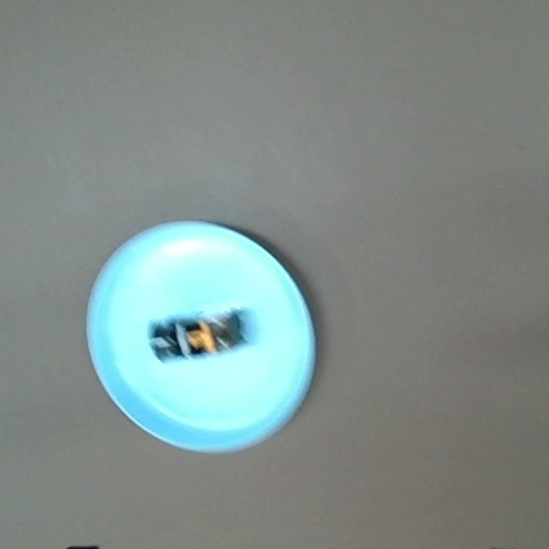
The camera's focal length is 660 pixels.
Q1. Width of the blue plate please. In millimeters, please. Digits only.
A1. 191

Q2. At what distance from the camera does the blue plate appear in millimeters? Digits only.
A2. 550

